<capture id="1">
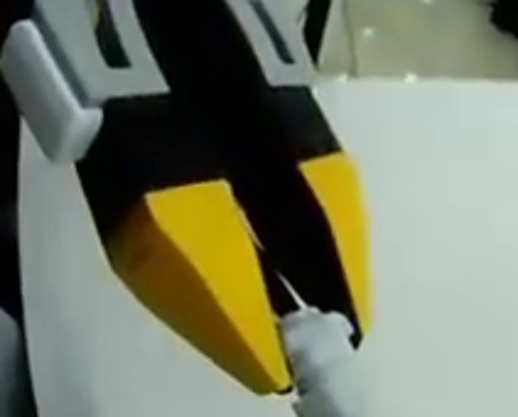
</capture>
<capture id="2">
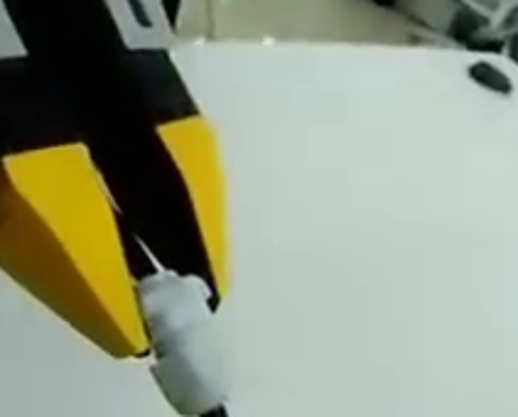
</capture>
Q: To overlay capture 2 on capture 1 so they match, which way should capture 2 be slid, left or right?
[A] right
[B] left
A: A
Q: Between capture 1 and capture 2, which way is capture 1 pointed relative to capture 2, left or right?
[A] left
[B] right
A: A
